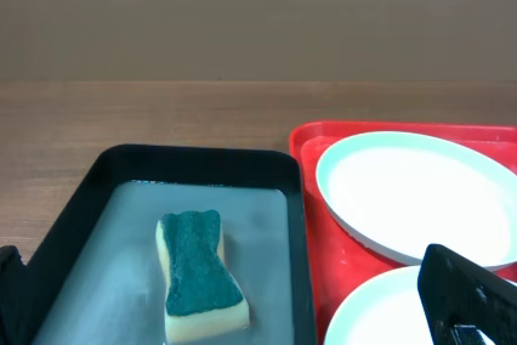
Operator: Does the sponge @ (205, 306) lie closer than 0.4 meters to the tips of the claw?
Robot: Yes.
Operator: How far should the hand move laterally to line up with the white plate @ (415, 192)? [m] A rough figure will do. Use signs: + is right.
Robot: 0.18
Operator: Would the hand remain short of the white plate @ (415, 192) following a 0.11 meters forward move along its axis?
Robot: Yes.
